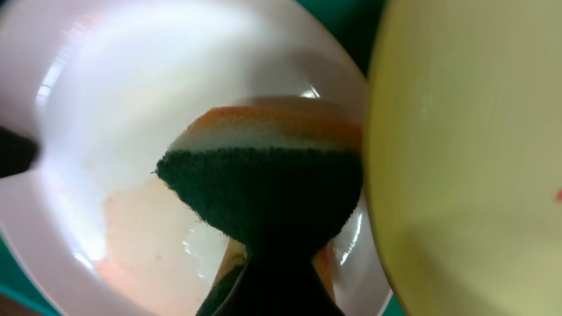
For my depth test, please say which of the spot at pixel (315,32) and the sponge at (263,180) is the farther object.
The spot at pixel (315,32).

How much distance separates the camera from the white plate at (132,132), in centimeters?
12.8 cm.

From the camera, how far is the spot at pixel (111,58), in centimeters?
11.9 cm.

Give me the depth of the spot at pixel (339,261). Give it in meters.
0.115 m.

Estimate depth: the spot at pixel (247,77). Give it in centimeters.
10.5 cm.

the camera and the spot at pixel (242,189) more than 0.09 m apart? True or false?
False.

